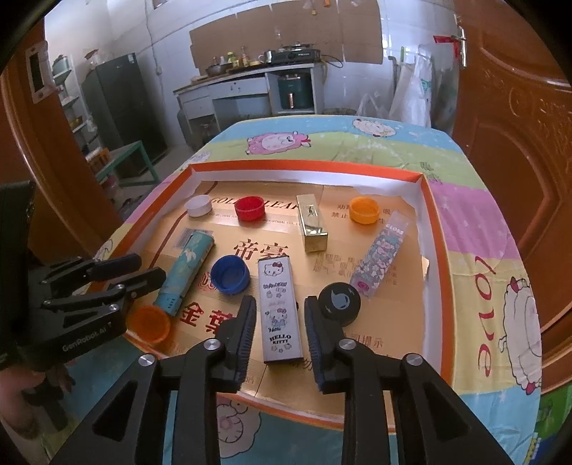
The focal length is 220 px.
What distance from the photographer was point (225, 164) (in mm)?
265

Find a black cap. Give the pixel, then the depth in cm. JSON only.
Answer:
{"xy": [340, 304], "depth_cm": 13.6}

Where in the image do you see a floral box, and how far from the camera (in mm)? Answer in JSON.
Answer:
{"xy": [380, 258], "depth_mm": 144}

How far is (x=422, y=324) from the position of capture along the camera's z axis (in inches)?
4.99

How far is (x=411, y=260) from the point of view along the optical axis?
159 mm

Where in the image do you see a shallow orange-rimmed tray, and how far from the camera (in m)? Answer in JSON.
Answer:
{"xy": [434, 229], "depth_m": 0.153}

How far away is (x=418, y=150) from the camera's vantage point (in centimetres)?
29.8

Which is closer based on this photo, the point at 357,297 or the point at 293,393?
the point at 293,393

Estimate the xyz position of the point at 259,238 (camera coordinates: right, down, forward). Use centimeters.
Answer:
(-2.1, -0.6, 20.0)

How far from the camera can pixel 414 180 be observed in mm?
198

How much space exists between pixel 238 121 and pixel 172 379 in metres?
2.103

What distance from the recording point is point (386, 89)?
1.344m

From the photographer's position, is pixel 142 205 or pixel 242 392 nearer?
pixel 242 392

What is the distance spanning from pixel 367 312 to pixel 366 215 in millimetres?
89

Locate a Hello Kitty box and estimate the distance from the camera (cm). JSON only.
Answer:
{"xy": [279, 307], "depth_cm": 14.3}

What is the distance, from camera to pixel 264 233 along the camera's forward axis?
0.202 metres

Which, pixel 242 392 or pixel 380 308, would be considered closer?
pixel 242 392

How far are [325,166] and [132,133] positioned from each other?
2.613m

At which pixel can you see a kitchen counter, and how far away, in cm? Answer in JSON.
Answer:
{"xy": [250, 82], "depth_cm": 125.6}

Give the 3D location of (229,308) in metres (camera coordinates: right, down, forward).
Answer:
(-0.041, 0.049, 0.161)

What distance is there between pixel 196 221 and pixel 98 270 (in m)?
0.119

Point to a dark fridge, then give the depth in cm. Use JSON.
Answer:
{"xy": [121, 104], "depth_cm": 152.2}

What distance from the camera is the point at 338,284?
145 millimetres
